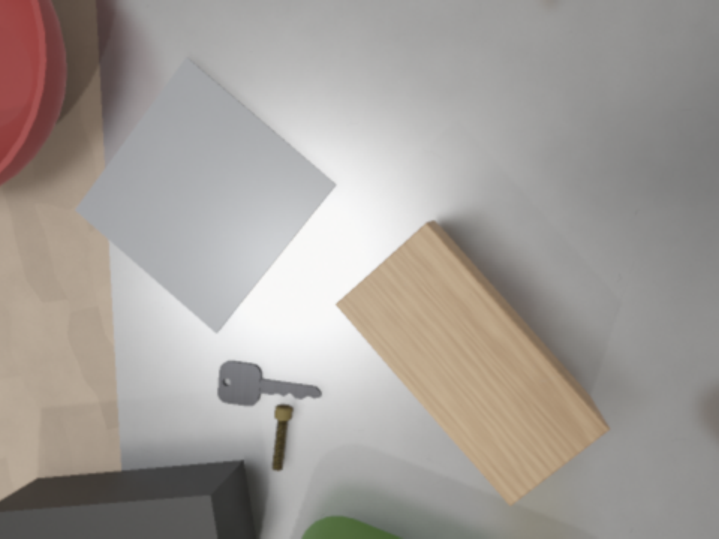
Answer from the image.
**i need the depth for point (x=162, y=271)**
It's about 34.0 cm away.

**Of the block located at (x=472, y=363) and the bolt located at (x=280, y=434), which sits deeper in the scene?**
I think the bolt.

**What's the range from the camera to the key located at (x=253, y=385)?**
The depth is 33.6 cm.

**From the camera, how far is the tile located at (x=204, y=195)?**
33.2 cm.

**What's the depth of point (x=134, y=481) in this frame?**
Close to 33.6 cm.

